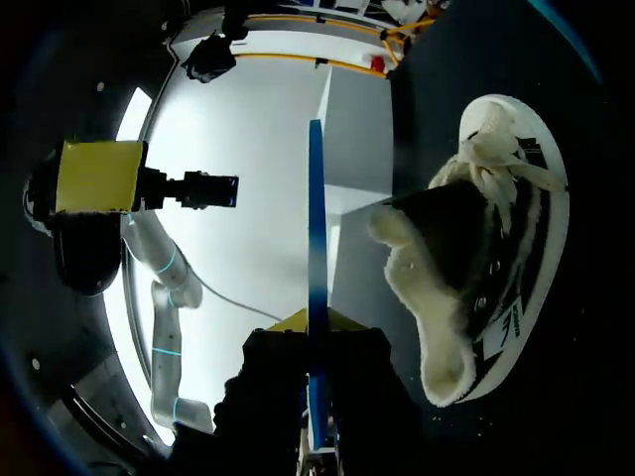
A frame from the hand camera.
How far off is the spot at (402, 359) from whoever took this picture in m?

0.25 meters.

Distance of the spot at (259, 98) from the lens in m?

1.50 meters.

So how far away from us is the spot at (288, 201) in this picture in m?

1.56 meters.

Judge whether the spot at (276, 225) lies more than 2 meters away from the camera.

No.

